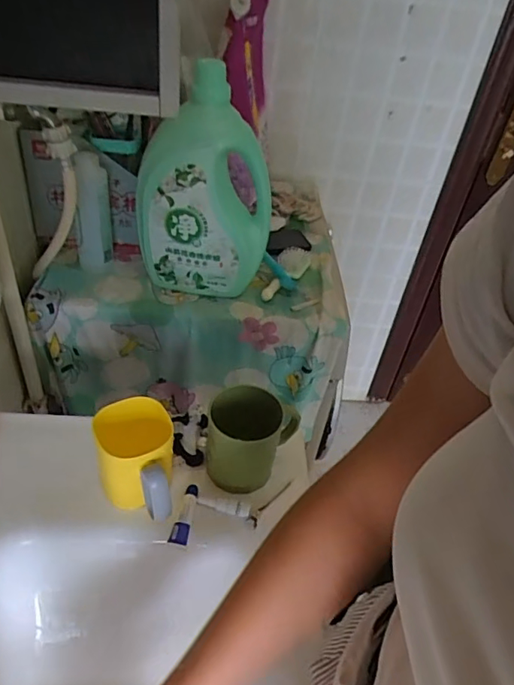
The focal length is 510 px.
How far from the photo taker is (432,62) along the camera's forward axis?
113.2 cm

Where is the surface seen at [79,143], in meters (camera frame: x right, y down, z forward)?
(-0.301, -0.336, 0.864)

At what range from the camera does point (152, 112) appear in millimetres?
386

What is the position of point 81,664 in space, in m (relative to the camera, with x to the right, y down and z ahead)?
(-0.186, 0.341, 0.541)

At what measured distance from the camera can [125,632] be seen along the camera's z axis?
55.5cm

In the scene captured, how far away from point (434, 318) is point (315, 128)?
29.72 inches

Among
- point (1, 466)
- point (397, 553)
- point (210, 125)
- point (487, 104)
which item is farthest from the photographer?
point (487, 104)

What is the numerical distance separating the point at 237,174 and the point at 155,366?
420mm

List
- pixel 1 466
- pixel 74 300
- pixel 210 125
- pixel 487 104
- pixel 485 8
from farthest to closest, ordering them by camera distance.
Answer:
1. pixel 487 104
2. pixel 485 8
3. pixel 74 300
4. pixel 210 125
5. pixel 1 466

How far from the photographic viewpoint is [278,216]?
1141 millimetres

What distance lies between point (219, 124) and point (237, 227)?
6.54 inches

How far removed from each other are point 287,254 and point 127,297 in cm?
33.0

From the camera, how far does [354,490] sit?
1.159ft

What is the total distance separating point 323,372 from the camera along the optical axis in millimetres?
978

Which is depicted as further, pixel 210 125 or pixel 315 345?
pixel 315 345

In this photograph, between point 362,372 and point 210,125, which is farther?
point 362,372

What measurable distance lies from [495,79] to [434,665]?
1.330 meters

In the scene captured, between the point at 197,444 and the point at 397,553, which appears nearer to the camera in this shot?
the point at 397,553

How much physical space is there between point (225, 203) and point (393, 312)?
3.226ft

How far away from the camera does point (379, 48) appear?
1110mm

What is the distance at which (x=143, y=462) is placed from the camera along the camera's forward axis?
0.526 m

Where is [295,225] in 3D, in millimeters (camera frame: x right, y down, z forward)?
(87, -262, 1146)

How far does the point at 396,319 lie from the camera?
1.692m
